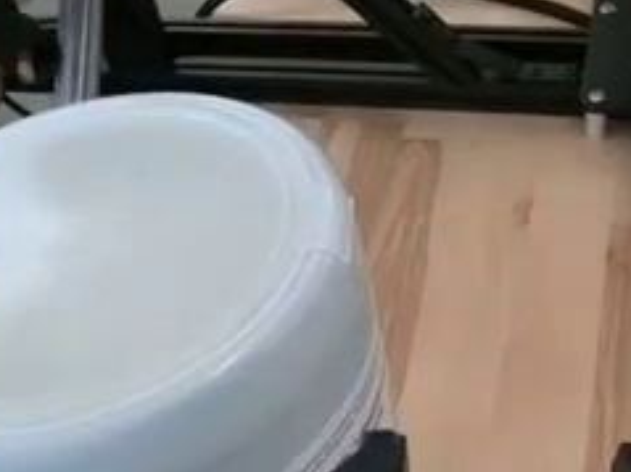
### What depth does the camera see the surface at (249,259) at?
Around 16.2 cm

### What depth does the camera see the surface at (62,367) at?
Around 15.0 cm

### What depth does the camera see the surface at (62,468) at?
Around 14.1 cm

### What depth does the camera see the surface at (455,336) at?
Around 41.6 cm

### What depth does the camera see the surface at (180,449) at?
Around 14.5 cm

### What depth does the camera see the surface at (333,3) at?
Around 68.1 cm

